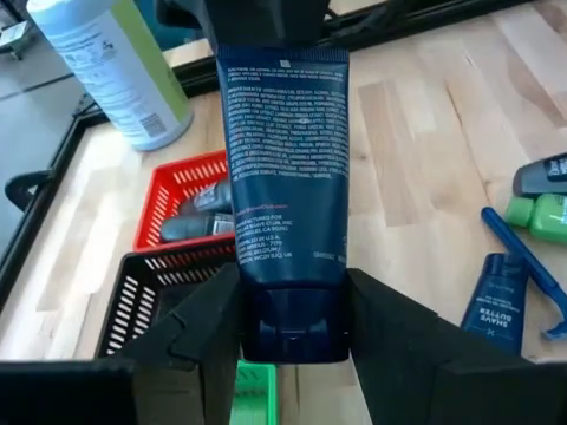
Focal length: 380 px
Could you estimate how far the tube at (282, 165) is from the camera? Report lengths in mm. 108
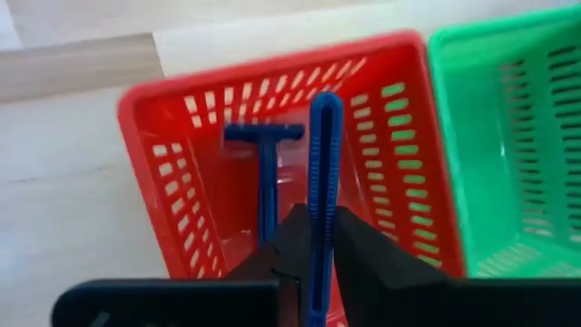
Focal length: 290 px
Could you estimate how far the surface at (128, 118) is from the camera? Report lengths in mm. 90
